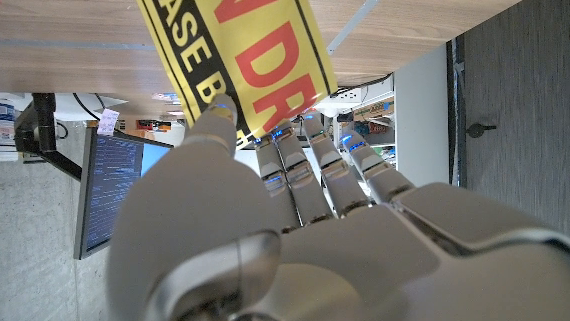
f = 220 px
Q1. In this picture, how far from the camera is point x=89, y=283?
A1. approximately 149.8 cm

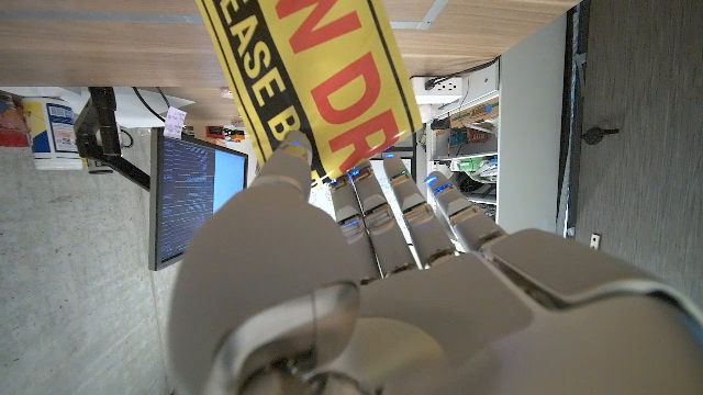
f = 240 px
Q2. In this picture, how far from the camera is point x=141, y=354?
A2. approximately 139.7 cm

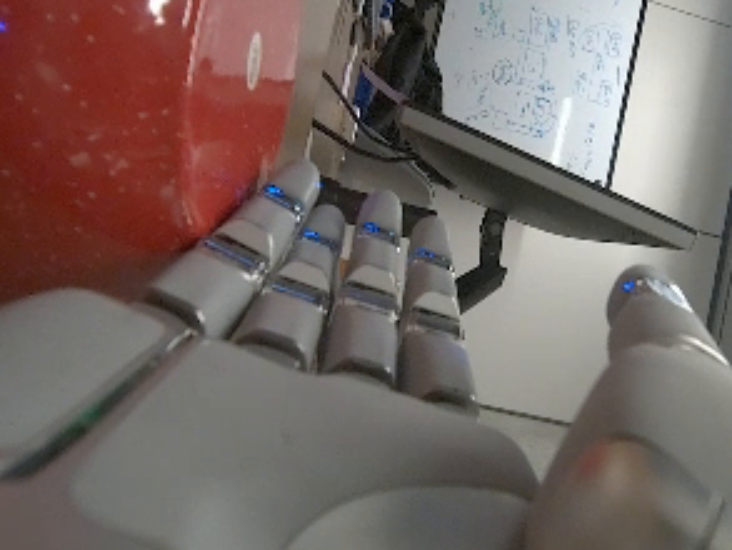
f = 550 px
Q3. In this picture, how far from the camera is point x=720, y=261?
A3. approximately 214.8 cm

